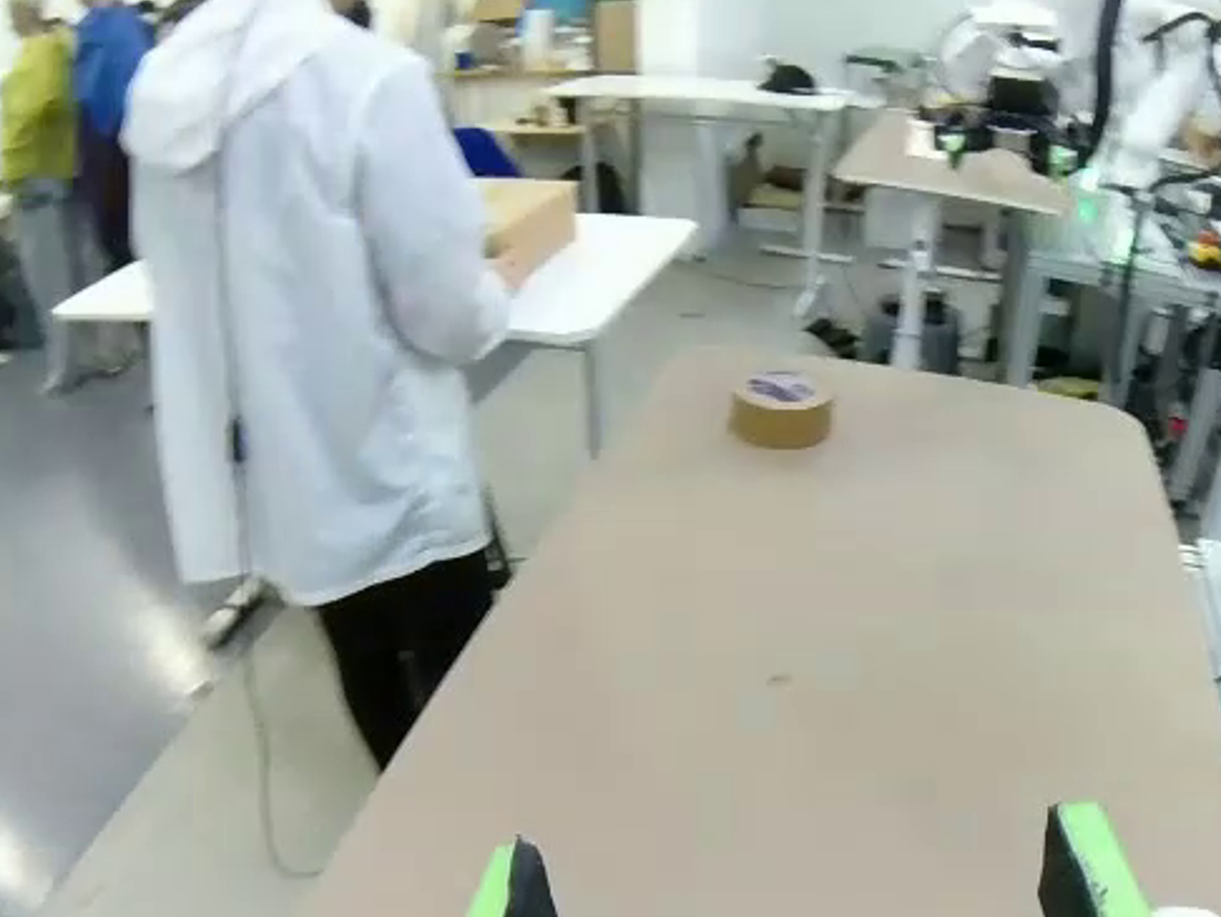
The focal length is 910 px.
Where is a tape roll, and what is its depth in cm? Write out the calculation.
Position in the image: (785, 413)
Edge pixels: (732, 404), (830, 414)
Apparent size = sqrt((830 - 732)^2 + (414 - 404)^2) = 99 px
Actual size: about 10.2 cm
Distance = focal length * actual size / apparent size = 910 * 10.2 / 99 = 93.8 cm
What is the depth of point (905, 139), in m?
2.404
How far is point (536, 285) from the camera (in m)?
1.337
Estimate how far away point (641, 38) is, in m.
3.419
